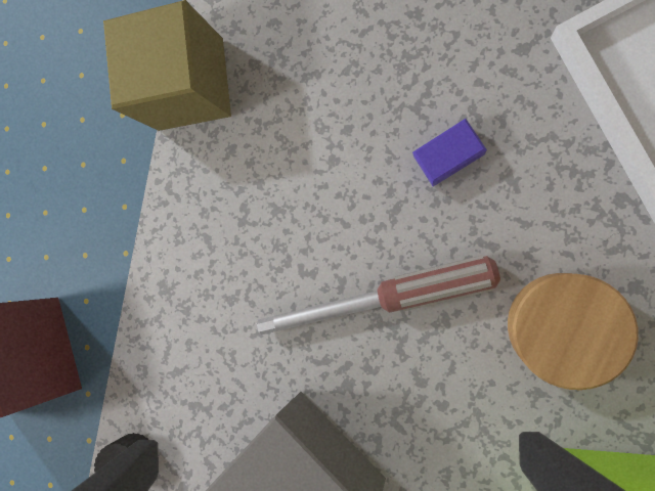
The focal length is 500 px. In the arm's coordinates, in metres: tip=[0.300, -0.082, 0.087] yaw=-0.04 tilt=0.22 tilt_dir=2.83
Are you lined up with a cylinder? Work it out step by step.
Cylinder: pixel (573, 330)
Spot straight below the gripper: (389, 354)
Gap right in the picture ≈ 0.082 m
Gap up in the picture ≈ 0.015 m
Picture right, in the arm's axes = (cos(yaw), sin(yaw)) = (cos(-0.04), sin(-0.04)) = (0.999, -0.040)
Picture up, in the arm's axes = (-sin(yaw), cos(yaw)) = (0.040, 0.999)
Move = gap right × picture right + gap up × picture up = 0.082 × (0.999, -0.040) + 0.015 × (0.040, 0.999) = (0.083, 0.012) m
Target = tip + move = (0.300, -0.082) + (0.083, 0.012) = (0.383, -0.070) m
Distance to move = √(0.083² + 0.012²) = 0.084 m
Lined up (within 0.02 m)? 0.084 ≥ 0.02, so no
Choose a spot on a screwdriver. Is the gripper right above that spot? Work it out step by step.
Screwdriver: pixel (400, 293)
Spot straight below the gripper: (389, 354)
Gap right in the picture ≈ 0.008 m
Gap up in the picture ≈ 0.032 m
Picture right, in the arm's axes = (cos(yaw), sin(yaw)) = (cos(-0.04), sin(-0.04)) = (0.999, -0.040)
Picture up, in the arm's axes = (-sin(yaw), cos(yaw)) = (0.040, 0.999)
Move = gap right × picture right + gap up × picture up = 0.008 × (0.999, -0.040) + 0.032 × (0.040, 0.999) = (0.009, 0.032) m
Target = tip + move = (0.300, -0.082) + (0.009, 0.032) = (0.309, -0.050) m
Distance to move = √(0.009² + 0.032²) = 0.033 m
Lined up (within 0.02 m)? 0.033 ≥ 0.02, so no
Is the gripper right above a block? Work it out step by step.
Block: pixel (300, 456)
Spot straight below the gripper: (389, 354)
Gap right in the picture ≈ -0.036 m
Gap up in the picture ≈ -0.037 m
Picture right, in the arm's axes = (cos(yaw), sin(yaw)) = (cos(-0.04), sin(-0.04)) = (0.999, -0.040)
Picture up, in the arm's axes = (-sin(yaw), cos(yaw)) = (0.040, 0.999)
Move = gap right × picture right + gap up × picture up = -0.036 × (0.999, -0.040) + (-0.037) × (0.040, 0.999) = (-0.037, -0.036) m
Target = tip + move = (0.300, -0.082) + (-0.037, -0.036) = (0.263, -0.118) m
Distance to move = √((-0.037)² + (-0.036)²) = 0.052 m
Lined up (within 0.02 m)? 0.052 ≥ 0.02, so no
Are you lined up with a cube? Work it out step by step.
Cube: pixel (167, 67)
Spot straight below the gripper: (389, 354)
Gap right in the picture ≈ -0.097 m
Gap up in the picture ≈ 0.143 m
Picture right, in the arm's axes = (cos(yaw), sin(yaw)) = (cos(-0.04), sin(-0.04)) = (0.999, -0.040)
Picture up, in the arm's axes = (-sin(yaw), cos(yaw)) = (0.040, 0.999)
Move = gap right × picture right + gap up × picture up = -0.097 × (0.999, -0.040) + 0.143 × (0.040, 0.999) = (-0.091, 0.147) m
Target = tip + move = (0.300, -0.082) + (-0.091, 0.147) = (0.209, 0.065) m
Distance to move = √((-0.091)² + 0.147²) = 0.173 m
Lined up (within 0.02 m)? 0.173 ≥ 0.02, so no
